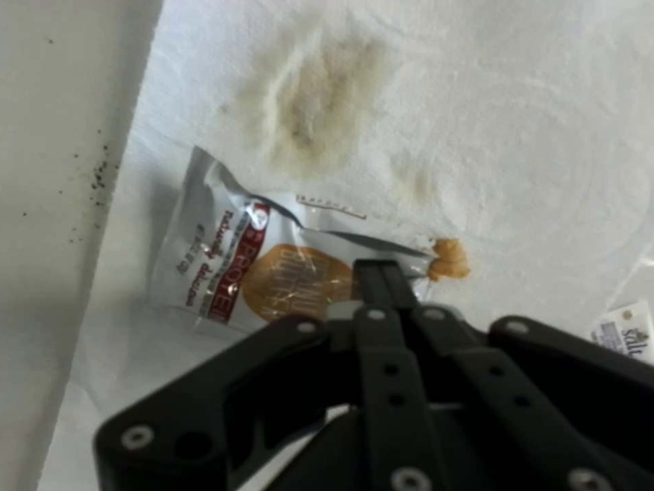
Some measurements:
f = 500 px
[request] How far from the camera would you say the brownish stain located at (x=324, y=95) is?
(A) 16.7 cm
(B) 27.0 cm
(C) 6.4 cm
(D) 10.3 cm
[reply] A
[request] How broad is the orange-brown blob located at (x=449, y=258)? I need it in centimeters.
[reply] 1.3 cm.
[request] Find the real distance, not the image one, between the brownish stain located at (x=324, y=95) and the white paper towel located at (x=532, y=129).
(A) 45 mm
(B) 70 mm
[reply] B
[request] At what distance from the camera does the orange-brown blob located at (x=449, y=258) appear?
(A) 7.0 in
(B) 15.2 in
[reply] A
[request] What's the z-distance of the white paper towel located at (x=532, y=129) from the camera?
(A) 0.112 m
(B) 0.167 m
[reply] B
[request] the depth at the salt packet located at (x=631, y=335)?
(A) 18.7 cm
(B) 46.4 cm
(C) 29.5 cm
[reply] A
